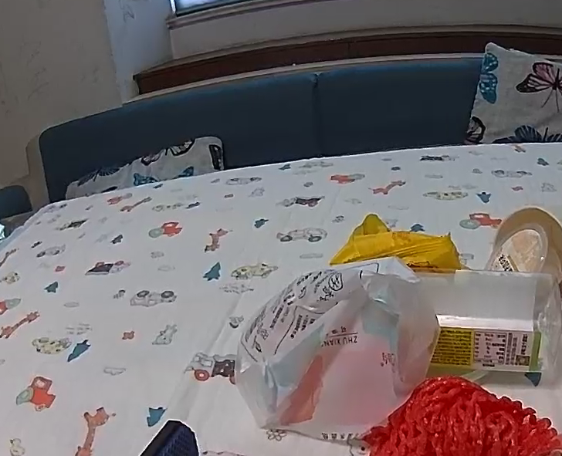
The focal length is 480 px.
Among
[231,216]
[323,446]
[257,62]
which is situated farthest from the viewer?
[257,62]

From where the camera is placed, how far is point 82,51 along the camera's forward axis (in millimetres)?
1605

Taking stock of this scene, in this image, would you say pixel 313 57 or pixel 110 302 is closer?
pixel 110 302

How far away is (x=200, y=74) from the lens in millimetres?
1750

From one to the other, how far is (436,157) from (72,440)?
580 millimetres

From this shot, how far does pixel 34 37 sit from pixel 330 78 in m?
1.196

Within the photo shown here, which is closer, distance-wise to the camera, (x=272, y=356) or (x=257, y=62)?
(x=272, y=356)

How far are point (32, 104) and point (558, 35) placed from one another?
2.029m

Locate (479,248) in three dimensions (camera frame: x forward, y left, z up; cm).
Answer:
(41.3, -18.3, -1.6)

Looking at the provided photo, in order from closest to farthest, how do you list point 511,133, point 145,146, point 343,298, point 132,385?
point 343,298 → point 132,385 → point 511,133 → point 145,146

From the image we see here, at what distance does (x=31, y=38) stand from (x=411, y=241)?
1869mm

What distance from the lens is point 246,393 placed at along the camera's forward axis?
0.271 m

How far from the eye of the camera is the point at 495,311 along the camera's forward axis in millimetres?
249

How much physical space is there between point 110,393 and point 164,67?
5.480 feet

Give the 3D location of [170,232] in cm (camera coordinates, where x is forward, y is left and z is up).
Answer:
(58.2, 13.7, -0.3)

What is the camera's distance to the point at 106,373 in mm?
357

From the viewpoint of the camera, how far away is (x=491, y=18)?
71.42 inches

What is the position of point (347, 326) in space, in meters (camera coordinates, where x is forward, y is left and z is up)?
(0.229, -0.032, -0.049)

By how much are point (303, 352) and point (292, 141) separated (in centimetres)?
126.3

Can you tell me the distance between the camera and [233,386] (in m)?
0.315

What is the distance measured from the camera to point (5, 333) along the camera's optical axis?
1.459 feet

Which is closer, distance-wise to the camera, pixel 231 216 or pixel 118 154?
pixel 231 216

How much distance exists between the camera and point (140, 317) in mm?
424
